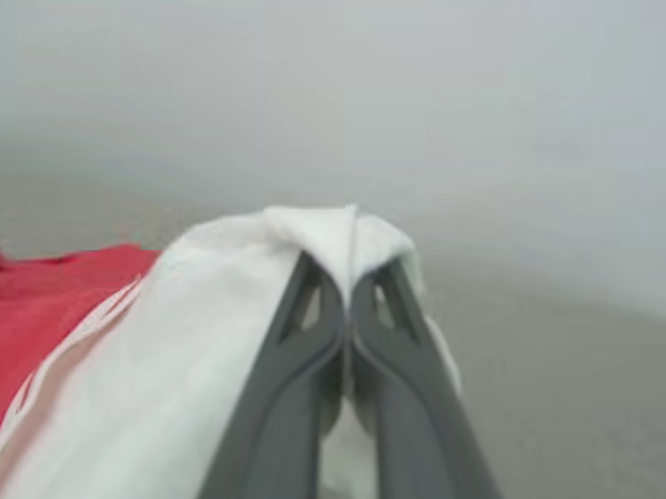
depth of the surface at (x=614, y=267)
63.8 centimeters.

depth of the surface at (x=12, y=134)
77.3 centimeters.

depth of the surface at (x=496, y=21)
54.8 centimeters.

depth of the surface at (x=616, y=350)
43.8 centimeters.

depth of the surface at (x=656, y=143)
57.3 centimeters.

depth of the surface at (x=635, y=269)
62.6 centimeters.

